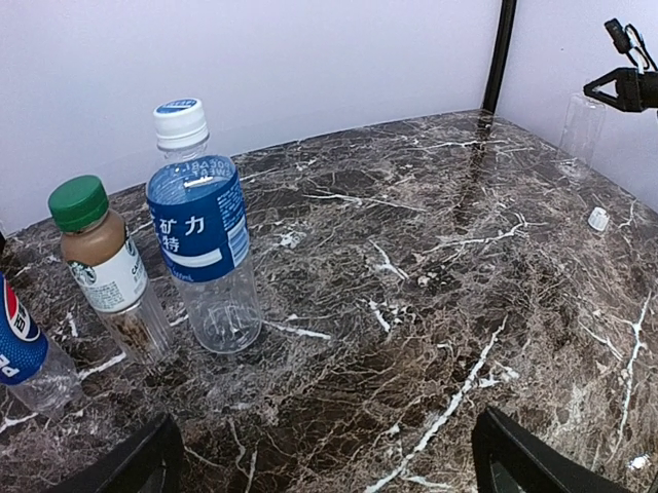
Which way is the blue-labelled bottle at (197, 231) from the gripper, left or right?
left
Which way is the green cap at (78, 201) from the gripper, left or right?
left
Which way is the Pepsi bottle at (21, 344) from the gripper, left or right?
left
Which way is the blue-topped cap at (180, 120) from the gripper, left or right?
left
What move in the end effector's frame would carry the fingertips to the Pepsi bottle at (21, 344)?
21 cm left, 5 cm down, 7 cm forward
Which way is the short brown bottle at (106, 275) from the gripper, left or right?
left
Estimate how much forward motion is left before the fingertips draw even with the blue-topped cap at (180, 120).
about 13 cm
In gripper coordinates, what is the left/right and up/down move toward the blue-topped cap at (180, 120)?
8 cm left, 8 cm up
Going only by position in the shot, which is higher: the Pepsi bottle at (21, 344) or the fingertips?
the Pepsi bottle at (21, 344)
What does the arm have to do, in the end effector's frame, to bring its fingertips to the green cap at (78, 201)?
15 cm left, 4 cm up, 11 cm forward
